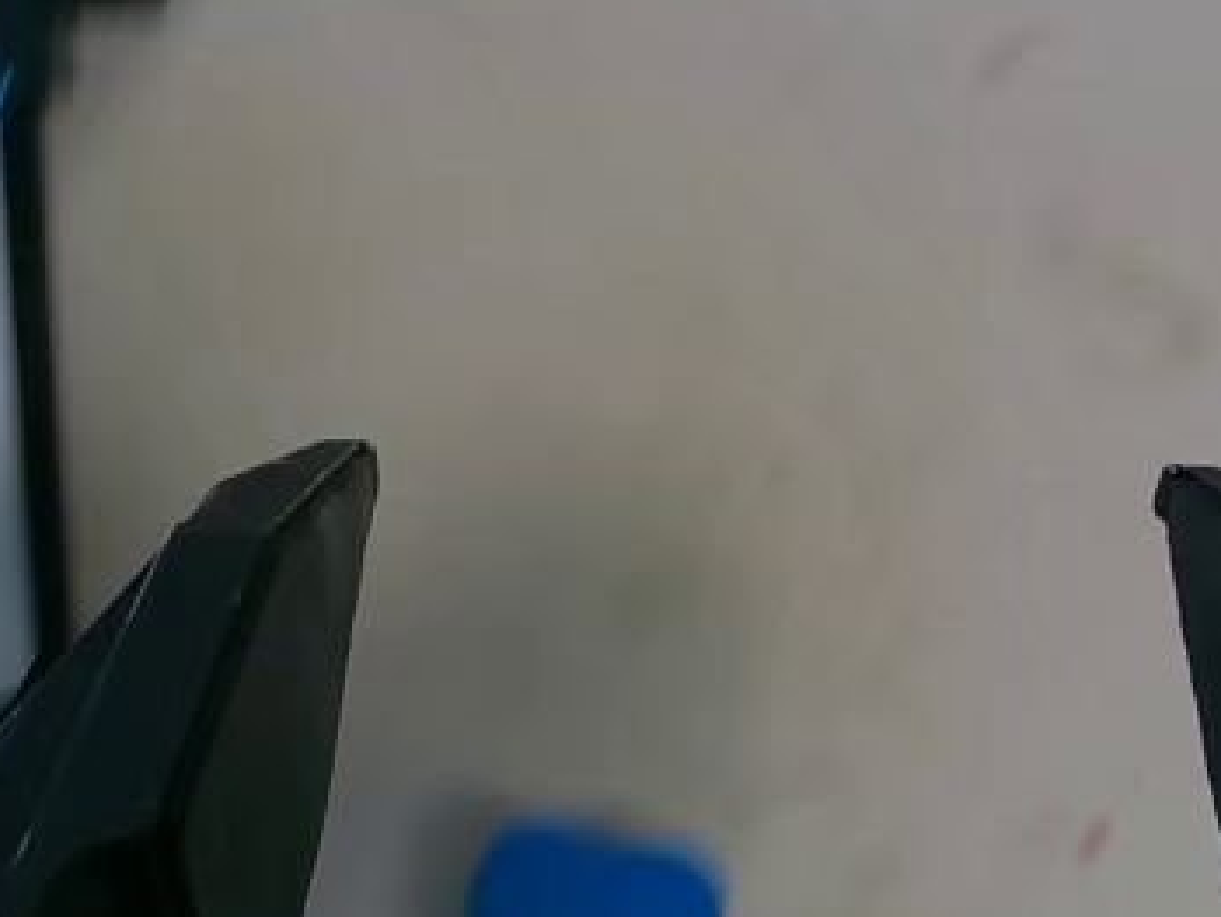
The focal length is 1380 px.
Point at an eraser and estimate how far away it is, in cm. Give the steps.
Pixel: (591, 915)
Edges: (465, 906), (723, 912)
Size in pixels = √((723 - 465)² + (912 - 906)²) = 258 px
Physical size ≈ 3.5 cm
Depth = focal length · physical size / size in pixels = 1380 · 3.5 / 258 = 18.7 cm
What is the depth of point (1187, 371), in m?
0.220
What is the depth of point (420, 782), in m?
0.197
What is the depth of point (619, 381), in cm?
21.0
